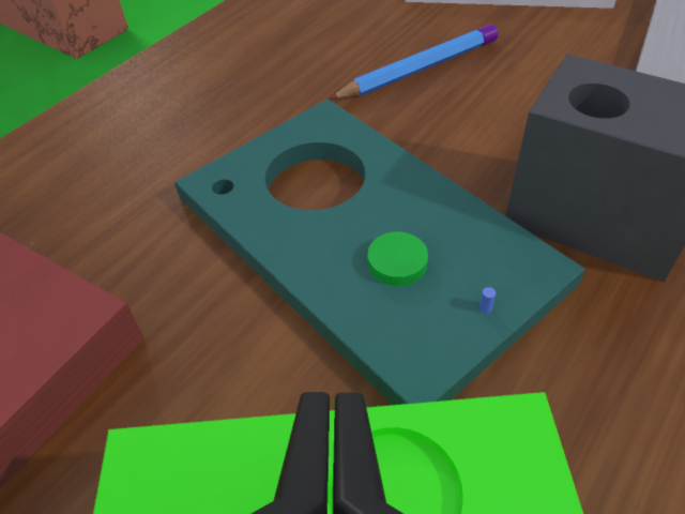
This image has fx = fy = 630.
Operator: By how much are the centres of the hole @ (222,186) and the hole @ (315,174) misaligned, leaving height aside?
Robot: Roughly 5 cm
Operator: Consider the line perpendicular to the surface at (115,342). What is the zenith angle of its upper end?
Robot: Roughly 90°
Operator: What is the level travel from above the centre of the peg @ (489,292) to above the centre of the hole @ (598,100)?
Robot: Roughly 8 cm
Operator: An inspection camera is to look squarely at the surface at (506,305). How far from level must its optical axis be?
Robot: Roughly 90°
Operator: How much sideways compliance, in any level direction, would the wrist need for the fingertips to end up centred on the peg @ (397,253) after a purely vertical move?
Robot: Roughly 14 cm
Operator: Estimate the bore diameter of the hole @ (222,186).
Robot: Roughly 1 cm
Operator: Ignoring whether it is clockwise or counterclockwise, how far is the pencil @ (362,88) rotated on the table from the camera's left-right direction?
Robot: Roughly 32°
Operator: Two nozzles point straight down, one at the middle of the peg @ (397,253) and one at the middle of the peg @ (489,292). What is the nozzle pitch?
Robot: Roughly 4 cm
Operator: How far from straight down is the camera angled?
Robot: Roughly 41°
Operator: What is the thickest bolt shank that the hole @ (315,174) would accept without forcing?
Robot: Roughly 5 cm
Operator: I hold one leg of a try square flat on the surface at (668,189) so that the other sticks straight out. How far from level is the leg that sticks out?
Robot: Roughly 0°
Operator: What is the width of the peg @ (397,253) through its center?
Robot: Roughly 3 cm
